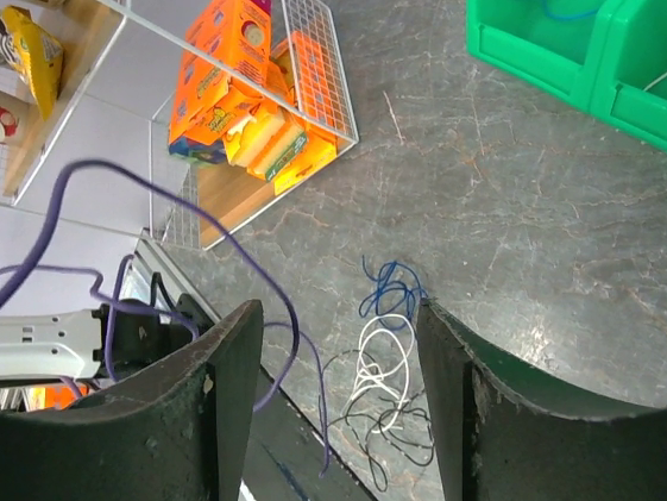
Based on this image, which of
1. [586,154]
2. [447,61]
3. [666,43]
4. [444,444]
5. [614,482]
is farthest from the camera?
[447,61]

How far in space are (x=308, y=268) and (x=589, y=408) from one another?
17.85 inches

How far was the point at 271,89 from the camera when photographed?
458 millimetres

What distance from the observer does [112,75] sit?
66.1cm

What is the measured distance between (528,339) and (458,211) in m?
0.12

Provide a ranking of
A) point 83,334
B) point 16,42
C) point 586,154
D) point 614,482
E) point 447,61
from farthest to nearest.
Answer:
point 83,334 > point 447,61 > point 16,42 > point 586,154 > point 614,482

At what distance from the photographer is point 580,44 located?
34.2cm

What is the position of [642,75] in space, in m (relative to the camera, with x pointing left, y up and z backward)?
(-0.196, 0.111, -0.288)

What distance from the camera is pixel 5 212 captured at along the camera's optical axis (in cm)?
68.7

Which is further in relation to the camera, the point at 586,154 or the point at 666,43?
the point at 586,154

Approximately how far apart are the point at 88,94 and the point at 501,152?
23.73 inches

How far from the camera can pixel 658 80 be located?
11.72 inches

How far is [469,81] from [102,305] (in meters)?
0.44

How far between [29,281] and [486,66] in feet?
2.43

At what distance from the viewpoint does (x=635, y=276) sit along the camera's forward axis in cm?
29.4

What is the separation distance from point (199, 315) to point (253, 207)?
171 mm

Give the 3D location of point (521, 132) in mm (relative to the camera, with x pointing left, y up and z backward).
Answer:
(-150, 94, -366)

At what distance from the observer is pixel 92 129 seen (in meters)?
0.71

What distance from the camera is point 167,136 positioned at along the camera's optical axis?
0.70 m

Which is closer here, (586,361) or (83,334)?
(586,361)

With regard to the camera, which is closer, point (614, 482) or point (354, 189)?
point (614, 482)

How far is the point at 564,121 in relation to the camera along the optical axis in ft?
1.13

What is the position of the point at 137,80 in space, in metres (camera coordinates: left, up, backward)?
(0.279, 0.242, -0.667)
